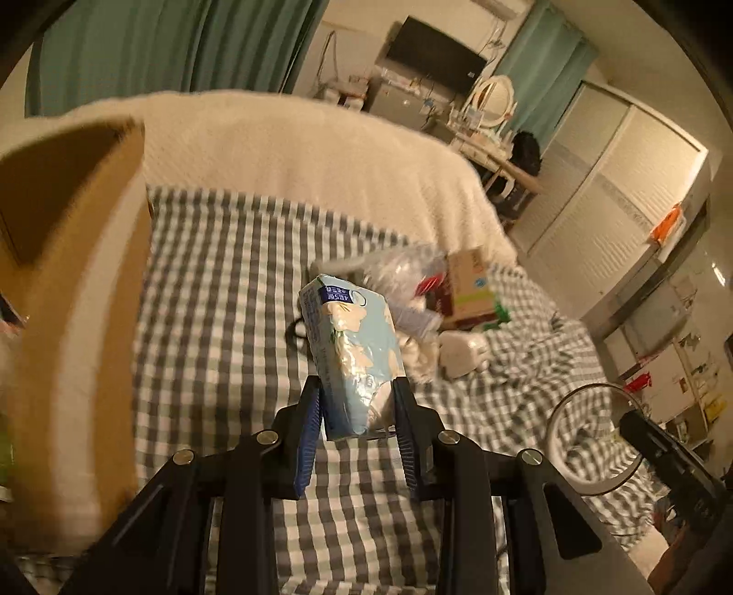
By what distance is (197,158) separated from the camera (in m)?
0.287

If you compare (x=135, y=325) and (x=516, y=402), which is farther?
(x=516, y=402)

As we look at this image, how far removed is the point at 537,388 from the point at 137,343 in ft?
1.429

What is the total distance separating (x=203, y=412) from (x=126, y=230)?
0.448ft

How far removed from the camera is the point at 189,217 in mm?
267

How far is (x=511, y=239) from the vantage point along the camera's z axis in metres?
2.303

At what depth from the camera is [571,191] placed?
164.8 cm

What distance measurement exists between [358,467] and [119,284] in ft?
0.684

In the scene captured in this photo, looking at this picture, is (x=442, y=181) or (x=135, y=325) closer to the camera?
(x=135, y=325)

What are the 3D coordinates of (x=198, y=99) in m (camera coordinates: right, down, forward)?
(-0.289, -0.390, 0.340)

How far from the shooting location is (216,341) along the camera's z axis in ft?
0.677

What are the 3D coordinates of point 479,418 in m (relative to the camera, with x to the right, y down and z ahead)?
(0.133, 0.114, 0.269)

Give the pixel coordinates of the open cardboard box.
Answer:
[69,294]

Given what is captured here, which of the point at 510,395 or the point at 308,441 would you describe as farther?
the point at 510,395

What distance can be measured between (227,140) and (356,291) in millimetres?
343

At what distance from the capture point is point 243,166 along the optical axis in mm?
310

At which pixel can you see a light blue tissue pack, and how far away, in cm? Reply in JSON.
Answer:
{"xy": [350, 348], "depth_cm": 11.8}

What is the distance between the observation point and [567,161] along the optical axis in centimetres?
164.0

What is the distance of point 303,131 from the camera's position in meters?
0.368
